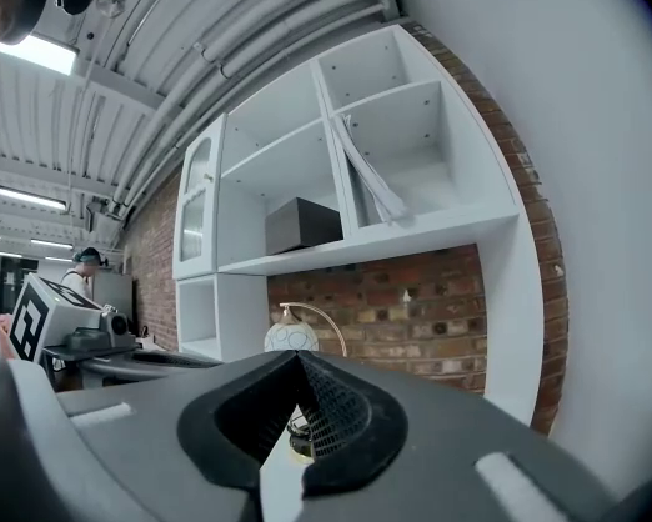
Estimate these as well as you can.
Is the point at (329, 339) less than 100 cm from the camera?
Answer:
yep
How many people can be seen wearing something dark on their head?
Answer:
One.
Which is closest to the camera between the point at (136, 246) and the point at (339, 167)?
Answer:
the point at (339, 167)
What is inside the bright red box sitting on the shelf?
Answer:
The box on the shelf is dark grey, not red.
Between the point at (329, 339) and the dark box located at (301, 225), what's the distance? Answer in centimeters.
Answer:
approx. 46.4 cm
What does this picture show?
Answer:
A wide-angle view over a grey gripper shows a white shelving unit against a brick wall, with a lamp beneath it and a person in the background at left.
